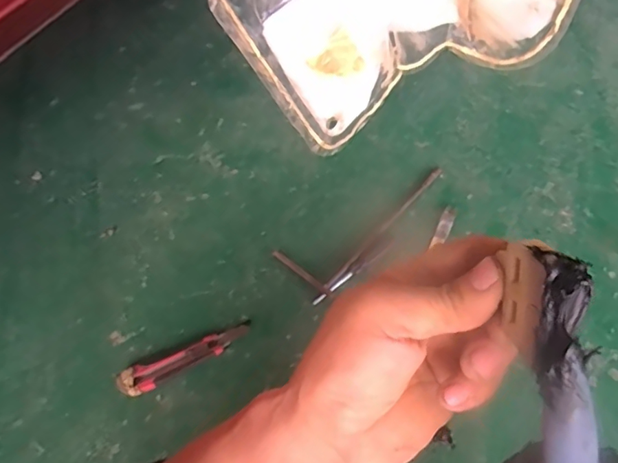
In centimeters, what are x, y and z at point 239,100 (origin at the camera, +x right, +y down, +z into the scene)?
(-12.6, -24.0, 94.1)

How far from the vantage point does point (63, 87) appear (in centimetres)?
96.3

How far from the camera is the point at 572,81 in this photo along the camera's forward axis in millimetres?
907

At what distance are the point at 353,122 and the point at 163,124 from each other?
36.1 centimetres

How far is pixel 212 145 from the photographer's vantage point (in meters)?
0.892

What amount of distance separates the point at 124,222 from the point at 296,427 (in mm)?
671

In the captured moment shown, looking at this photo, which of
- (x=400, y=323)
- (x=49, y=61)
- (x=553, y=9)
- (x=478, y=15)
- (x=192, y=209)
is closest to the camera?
(x=400, y=323)

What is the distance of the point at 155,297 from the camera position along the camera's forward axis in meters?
0.757

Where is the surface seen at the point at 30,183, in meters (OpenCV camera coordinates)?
(-0.459, -0.080, 0.869)

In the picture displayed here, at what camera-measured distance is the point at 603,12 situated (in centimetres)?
99.7

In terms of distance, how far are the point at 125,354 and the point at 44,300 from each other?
15.0cm

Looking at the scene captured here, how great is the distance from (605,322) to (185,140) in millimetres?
725

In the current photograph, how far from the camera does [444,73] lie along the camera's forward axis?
0.944m

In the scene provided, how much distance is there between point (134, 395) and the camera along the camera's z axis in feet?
2.224

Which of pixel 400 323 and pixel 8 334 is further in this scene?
pixel 8 334

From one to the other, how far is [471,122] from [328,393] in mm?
774

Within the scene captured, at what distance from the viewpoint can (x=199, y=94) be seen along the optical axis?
0.947m

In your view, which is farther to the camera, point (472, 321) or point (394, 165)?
point (394, 165)

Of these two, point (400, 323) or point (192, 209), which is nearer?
point (400, 323)

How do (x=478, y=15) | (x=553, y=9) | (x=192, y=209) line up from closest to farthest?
(x=553, y=9), (x=478, y=15), (x=192, y=209)

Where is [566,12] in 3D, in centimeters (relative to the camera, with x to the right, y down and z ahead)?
(28.5, -24.4, 54.8)

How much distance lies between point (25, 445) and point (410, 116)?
0.755m

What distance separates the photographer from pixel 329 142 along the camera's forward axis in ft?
2.518
